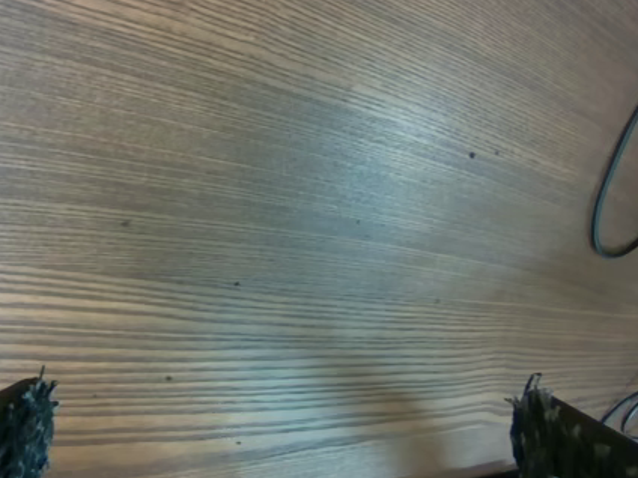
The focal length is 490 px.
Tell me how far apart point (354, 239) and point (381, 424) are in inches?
7.75

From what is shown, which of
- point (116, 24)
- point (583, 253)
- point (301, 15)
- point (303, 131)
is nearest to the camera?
point (116, 24)

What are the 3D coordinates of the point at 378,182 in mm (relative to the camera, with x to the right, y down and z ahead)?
(38, -37, 320)

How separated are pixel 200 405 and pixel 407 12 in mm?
276

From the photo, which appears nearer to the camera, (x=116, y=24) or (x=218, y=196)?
(x=116, y=24)

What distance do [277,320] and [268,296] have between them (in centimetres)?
2.1

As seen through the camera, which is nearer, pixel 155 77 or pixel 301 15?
pixel 155 77

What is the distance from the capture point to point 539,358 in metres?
0.530

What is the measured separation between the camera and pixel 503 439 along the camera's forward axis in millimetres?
569

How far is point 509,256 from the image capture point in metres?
0.426

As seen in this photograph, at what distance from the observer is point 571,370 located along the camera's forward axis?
0.579 m

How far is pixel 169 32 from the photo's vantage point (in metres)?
0.221

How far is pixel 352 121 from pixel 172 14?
0.388ft

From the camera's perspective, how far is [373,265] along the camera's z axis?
13.77 inches

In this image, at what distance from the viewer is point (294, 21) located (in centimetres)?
24.9

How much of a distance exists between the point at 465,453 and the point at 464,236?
0.922 ft

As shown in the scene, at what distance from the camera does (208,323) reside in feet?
0.979

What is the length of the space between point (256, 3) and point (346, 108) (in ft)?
0.258

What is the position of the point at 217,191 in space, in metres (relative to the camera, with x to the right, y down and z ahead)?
(-0.056, -0.026, 0.266)

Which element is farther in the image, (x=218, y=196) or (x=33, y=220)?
(x=218, y=196)

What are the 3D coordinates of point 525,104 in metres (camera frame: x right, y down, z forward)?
(0.149, -0.097, 0.361)

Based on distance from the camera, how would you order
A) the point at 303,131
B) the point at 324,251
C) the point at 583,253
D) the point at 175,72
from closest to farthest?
the point at 175,72 < the point at 303,131 < the point at 324,251 < the point at 583,253

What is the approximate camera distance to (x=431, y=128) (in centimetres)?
32.5
